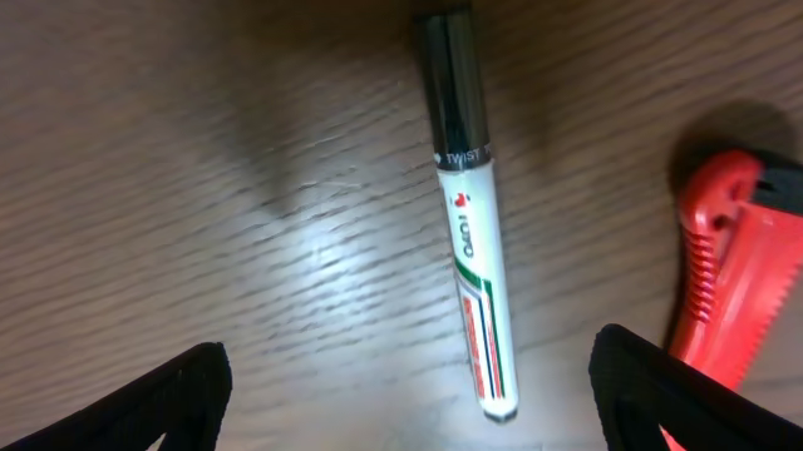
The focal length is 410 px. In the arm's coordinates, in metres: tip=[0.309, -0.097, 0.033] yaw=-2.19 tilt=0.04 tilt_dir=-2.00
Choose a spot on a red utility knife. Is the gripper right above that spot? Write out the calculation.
Red utility knife: at (734, 301)
Where the gripper would land: (392, 271)
Offset right in the picture ≈ 0.106 m
Offset up in the picture ≈ -0.003 m
Picture right, in the arm's axes = (cos(yaw), sin(yaw)) = (cos(-2.19), sin(-2.19)) = (-0.580, -0.814)
Picture up, in the arm's axes = (-sin(yaw), cos(yaw)) = (0.814, -0.580)
Move = offset right · picture right + offset up · picture up = 0.106 · (-0.580, -0.814) + (-0.003) · (0.814, -0.580) = (-0.064, -0.085) m
Target = tip + move = (0.309, -0.097) + (-0.064, -0.085) = (0.245, -0.182) m
Distance to move = √((-0.064)² + (-0.085)²) = 0.106 m
Lined up (within 0.02 m)? 0.106 ≥ 0.02, so no
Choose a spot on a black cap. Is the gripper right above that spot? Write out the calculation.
Black cap: at (456, 90)
Where the gripper would land: (392, 271)
Offset right in the picture ≈ 0.016 m
Offset up in the picture ≈ 0.060 m
Picture right, in the arm's axes = (cos(yaw), sin(yaw)) = (cos(-2.19), sin(-2.19)) = (-0.580, -0.814)
Picture up, in the arm's axes = (-sin(yaw), cos(yaw)) = (0.814, -0.580)
Move = offset right · picture right + offset up · picture up = 0.016 · (-0.580, -0.814) + 0.060 · (0.814, -0.580) = (0.040, -0.048) m
Target = tip + move = (0.309, -0.097) + (0.040, -0.048) = (0.349, -0.145) m
Distance to move = √(0.040² + (-0.048)²) = 0.062 m
Lined up (within 0.02 m)? 0.062 ≥ 0.02, so no
